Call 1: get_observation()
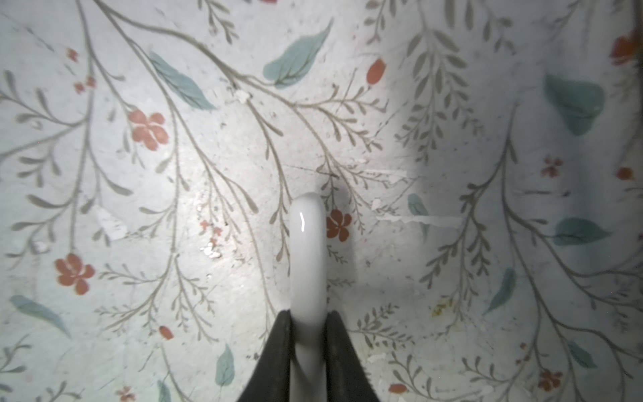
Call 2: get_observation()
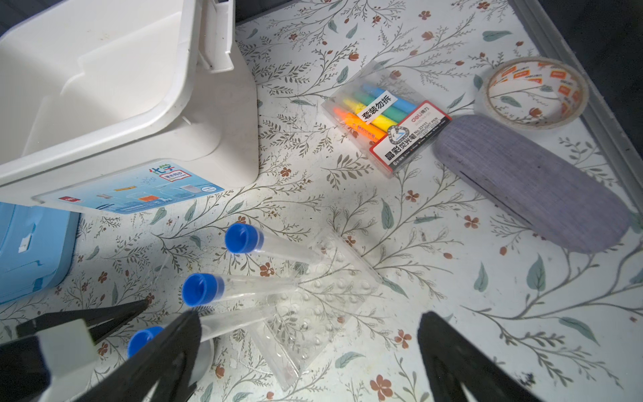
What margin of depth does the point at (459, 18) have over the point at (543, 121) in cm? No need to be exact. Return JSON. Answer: {"result_cm": 7}
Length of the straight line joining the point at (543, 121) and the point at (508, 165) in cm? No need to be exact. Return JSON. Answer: {"result_cm": 10}
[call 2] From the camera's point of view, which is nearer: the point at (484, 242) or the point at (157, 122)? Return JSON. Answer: {"result": "point at (157, 122)"}
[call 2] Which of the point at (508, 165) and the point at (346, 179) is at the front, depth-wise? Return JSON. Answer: {"result": "point at (508, 165)"}
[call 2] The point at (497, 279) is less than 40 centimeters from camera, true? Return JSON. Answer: {"result": true}
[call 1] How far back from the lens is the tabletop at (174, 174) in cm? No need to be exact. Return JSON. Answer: {"result_cm": 10}
